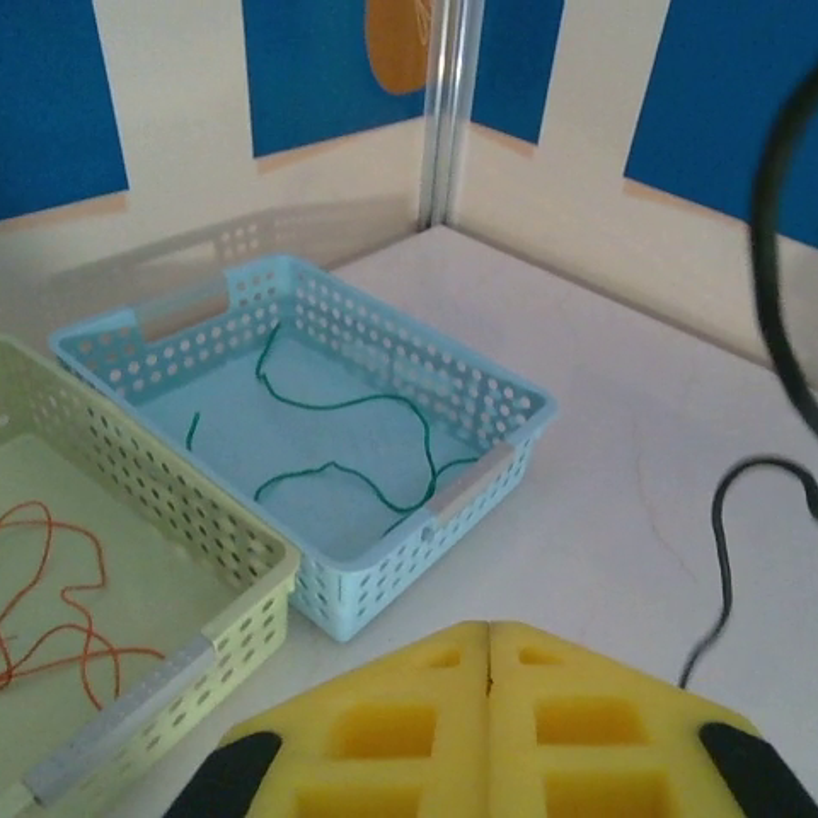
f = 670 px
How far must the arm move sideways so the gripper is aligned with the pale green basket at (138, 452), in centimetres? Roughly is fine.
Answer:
21 left
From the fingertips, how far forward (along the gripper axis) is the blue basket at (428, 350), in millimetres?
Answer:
416
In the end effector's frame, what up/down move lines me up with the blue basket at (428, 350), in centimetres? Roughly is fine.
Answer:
11 down
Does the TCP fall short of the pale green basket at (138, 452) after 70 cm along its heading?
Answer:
no
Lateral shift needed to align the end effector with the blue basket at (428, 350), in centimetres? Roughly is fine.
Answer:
4 left
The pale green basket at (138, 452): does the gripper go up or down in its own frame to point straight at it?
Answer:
down
